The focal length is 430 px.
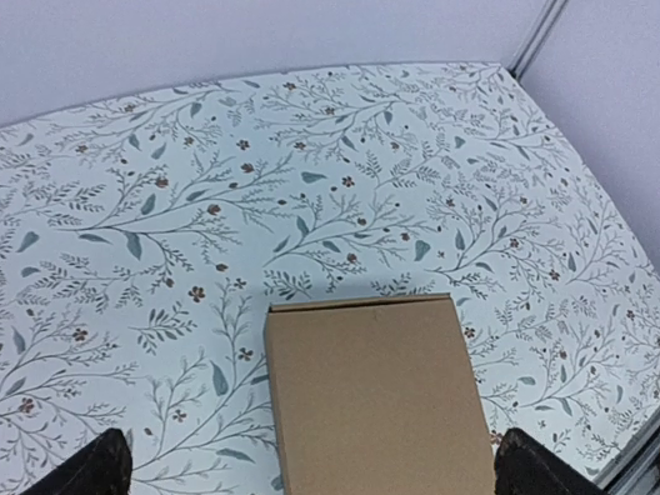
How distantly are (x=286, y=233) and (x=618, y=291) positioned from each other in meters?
0.506

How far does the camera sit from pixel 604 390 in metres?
0.462

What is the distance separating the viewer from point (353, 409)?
33.1 cm

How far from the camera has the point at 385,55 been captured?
2.245 ft

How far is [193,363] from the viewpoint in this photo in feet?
1.245

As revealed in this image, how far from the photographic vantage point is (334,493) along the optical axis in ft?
0.961

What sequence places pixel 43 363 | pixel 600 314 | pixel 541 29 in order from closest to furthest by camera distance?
1. pixel 43 363
2. pixel 600 314
3. pixel 541 29

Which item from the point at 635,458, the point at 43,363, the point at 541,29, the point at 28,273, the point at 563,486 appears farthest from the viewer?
the point at 541,29

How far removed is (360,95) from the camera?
0.631 m

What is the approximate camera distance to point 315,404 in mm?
327

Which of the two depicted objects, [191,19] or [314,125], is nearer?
[191,19]

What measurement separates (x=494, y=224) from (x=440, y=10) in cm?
38.2

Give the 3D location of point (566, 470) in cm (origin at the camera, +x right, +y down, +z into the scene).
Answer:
(5.0, 4.6, 7.2)

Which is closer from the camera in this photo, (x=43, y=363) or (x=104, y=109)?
(x=43, y=363)

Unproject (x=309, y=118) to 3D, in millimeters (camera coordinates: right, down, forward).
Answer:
(-28, -182, 580)

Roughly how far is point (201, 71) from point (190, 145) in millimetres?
139

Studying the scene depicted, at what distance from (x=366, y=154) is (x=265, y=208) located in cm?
16.9

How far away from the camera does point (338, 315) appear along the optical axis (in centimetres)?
37.1

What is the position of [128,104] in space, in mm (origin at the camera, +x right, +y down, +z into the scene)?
(-280, -199, 524)

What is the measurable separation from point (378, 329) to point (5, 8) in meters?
0.544

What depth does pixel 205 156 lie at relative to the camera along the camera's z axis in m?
0.506

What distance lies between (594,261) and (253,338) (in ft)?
1.688

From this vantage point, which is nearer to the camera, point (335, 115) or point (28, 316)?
point (28, 316)
